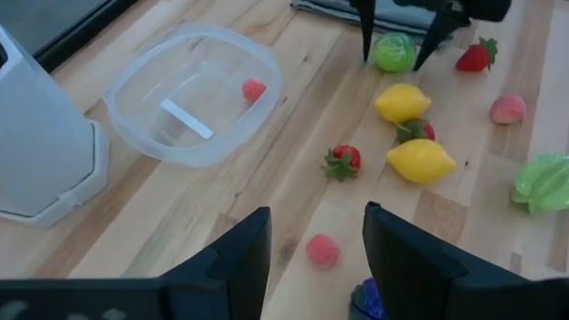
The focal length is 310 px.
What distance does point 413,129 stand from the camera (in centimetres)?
31.4

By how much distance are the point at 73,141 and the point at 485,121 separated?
17.07 inches

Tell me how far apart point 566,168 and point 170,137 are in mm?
397

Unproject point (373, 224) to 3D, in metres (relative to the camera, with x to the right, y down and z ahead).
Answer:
(0.027, 0.020, 0.093)

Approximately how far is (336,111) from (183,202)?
0.656ft

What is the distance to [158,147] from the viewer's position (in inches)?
11.46

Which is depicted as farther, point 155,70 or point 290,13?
point 290,13

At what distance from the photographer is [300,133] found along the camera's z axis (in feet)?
1.15

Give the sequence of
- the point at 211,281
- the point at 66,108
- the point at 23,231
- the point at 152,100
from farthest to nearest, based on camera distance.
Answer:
the point at 152,100 → the point at 23,231 → the point at 66,108 → the point at 211,281

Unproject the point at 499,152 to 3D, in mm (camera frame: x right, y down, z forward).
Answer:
(234, -8, 327)

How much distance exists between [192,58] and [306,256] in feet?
0.99

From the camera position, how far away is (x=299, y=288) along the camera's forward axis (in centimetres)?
26.6

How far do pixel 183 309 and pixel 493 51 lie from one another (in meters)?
0.45

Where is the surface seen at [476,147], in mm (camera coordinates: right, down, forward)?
(211, -13, 331)

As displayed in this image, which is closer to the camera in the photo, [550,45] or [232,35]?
[232,35]

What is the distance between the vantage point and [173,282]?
0.04 m

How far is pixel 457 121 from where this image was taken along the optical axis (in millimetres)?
349

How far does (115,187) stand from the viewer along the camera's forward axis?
1.064 ft

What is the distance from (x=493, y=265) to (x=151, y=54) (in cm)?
39.3

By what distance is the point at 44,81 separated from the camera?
0.25 m

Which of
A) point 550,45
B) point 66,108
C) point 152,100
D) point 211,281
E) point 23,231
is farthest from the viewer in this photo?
point 550,45

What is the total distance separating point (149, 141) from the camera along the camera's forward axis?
0.967ft

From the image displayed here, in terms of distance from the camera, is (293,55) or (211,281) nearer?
(211,281)
